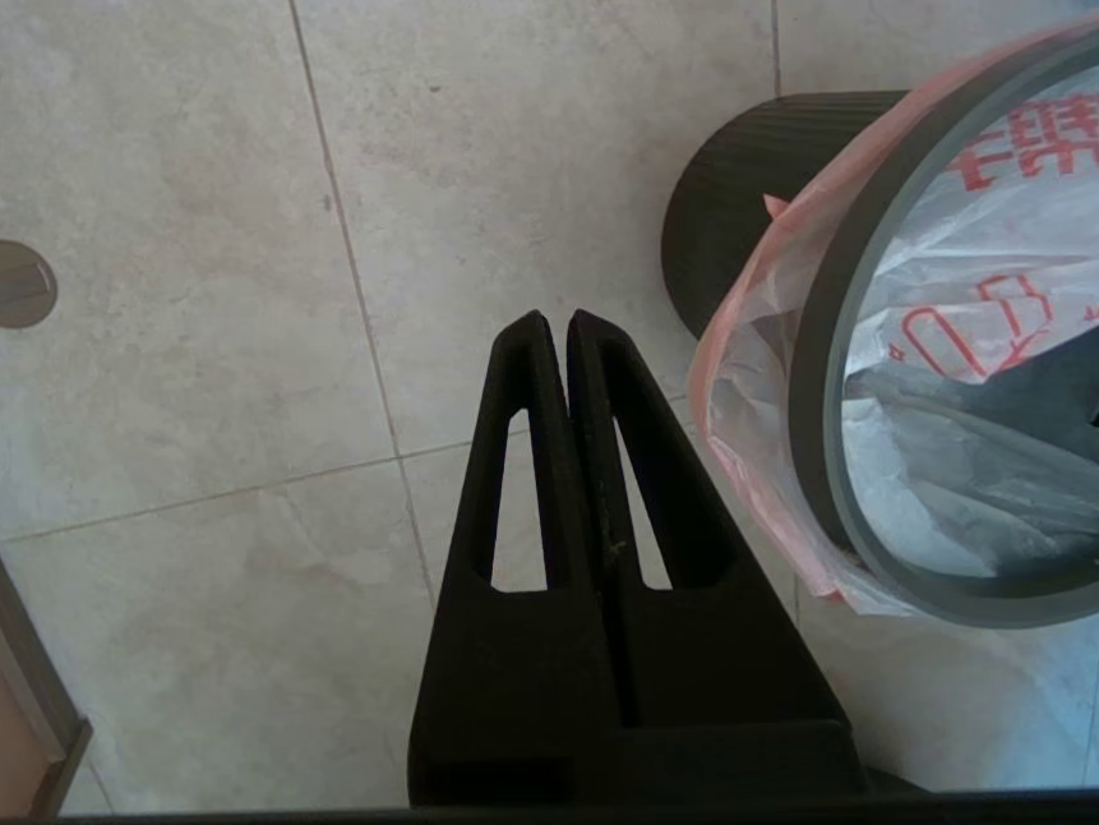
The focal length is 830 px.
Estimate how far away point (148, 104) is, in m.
0.509
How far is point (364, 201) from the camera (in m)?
0.548
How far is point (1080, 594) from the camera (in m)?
0.372
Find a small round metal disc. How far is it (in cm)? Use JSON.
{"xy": [7, 277], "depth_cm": 53.3}
